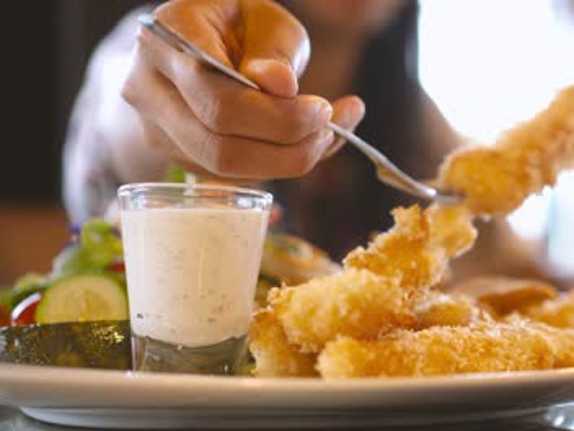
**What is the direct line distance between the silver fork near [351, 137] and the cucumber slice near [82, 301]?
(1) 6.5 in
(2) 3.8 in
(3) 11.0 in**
(1) 6.5 in

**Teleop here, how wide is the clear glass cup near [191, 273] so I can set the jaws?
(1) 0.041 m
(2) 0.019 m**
(1) 0.041 m

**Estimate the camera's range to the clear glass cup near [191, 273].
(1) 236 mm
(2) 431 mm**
(2) 431 mm

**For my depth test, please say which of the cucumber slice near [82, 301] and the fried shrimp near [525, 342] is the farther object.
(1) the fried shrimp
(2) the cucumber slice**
(2) the cucumber slice

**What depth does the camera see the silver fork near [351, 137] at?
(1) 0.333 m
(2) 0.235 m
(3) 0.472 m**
(3) 0.472 m

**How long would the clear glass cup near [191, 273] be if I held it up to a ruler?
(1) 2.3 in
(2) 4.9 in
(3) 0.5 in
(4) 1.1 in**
(1) 2.3 in

